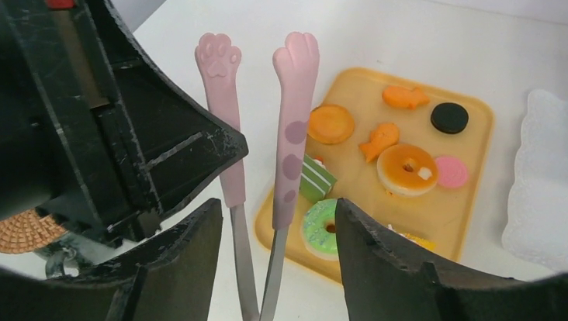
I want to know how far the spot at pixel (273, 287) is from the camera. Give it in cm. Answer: About 20.2 cm.
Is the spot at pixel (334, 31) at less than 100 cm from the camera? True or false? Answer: True.
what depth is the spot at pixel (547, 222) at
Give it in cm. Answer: About 36.3 cm.
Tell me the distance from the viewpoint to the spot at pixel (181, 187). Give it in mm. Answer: About 154 mm.
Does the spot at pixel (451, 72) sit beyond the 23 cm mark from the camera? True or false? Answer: True.
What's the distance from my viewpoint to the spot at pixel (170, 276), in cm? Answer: About 7.7 cm.
